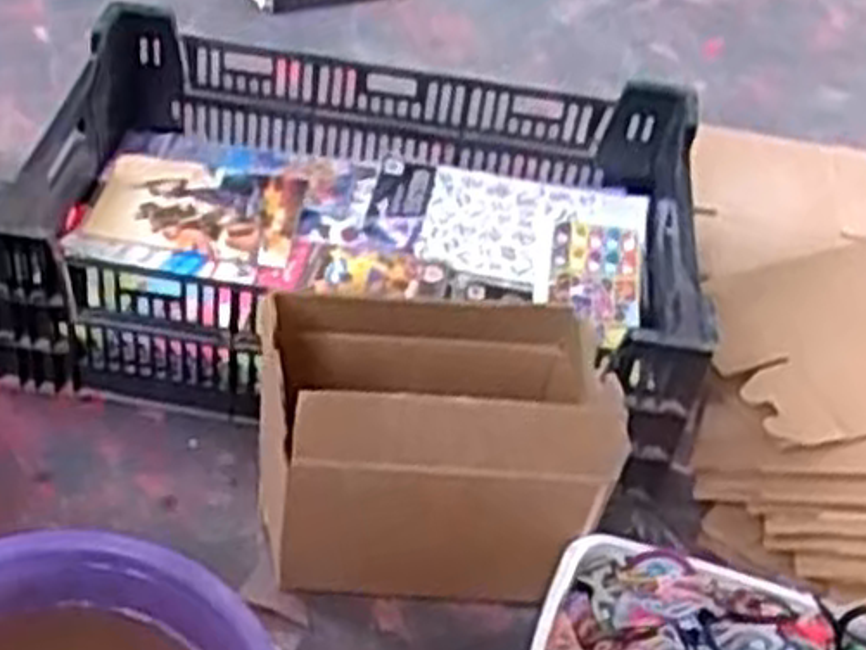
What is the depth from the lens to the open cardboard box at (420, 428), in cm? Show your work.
Edge pixels: (257, 447), (629, 447)
True size across the line of sight ≈ 28.1 cm
Apparent size = 629 − 257 = 372 px
Focal length ≈ 1230 px
Distance from the camera = focal length × true size / apparent size = 1230 × 28.1 / 372 = 92.9 cm
